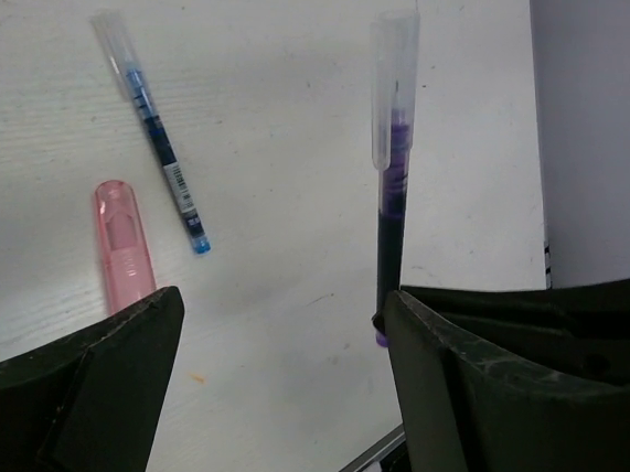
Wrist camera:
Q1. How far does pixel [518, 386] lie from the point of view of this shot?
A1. Approximately 6.6 cm

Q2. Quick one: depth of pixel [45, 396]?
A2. Approximately 6.8 cm

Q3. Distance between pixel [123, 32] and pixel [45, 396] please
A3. Approximately 22.7 cm

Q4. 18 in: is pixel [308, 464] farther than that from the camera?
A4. No

